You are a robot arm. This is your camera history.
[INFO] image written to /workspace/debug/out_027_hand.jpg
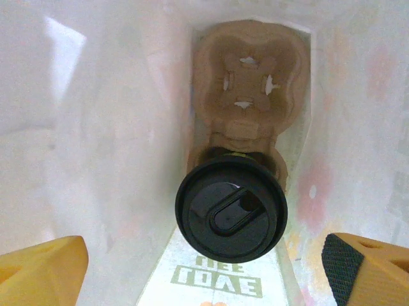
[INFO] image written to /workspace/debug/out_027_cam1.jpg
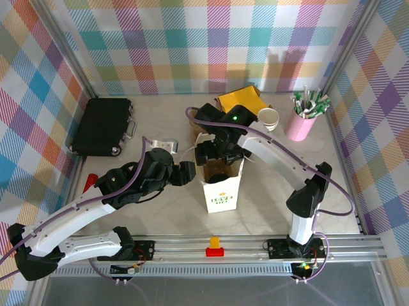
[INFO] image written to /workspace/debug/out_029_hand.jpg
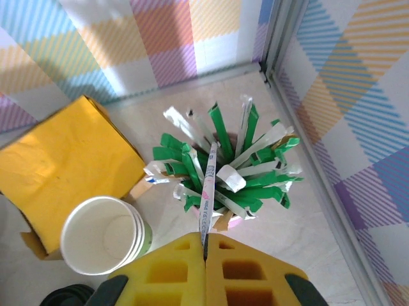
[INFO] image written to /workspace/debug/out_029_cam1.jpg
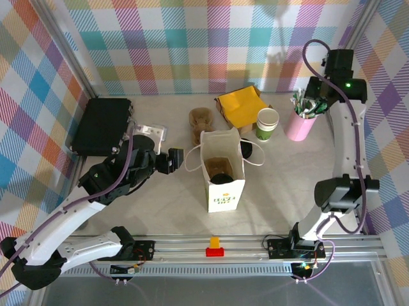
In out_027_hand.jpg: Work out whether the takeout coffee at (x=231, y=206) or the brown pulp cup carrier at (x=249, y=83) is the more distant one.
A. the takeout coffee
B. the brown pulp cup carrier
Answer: B
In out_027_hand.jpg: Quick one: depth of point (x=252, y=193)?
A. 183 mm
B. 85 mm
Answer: A
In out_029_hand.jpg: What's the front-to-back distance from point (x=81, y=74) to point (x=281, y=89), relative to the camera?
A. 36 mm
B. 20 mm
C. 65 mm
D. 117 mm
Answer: D
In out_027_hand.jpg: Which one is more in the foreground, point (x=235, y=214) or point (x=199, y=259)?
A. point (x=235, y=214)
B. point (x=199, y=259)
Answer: A
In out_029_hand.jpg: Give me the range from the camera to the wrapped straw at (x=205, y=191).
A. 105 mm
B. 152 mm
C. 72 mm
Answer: A
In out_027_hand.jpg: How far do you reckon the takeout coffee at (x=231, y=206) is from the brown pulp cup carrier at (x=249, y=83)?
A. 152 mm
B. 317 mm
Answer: A
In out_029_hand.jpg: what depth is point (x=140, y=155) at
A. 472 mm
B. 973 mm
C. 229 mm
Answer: A
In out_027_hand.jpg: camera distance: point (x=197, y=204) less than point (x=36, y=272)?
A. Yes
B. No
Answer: B
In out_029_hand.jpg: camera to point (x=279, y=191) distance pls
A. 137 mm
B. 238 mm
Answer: B
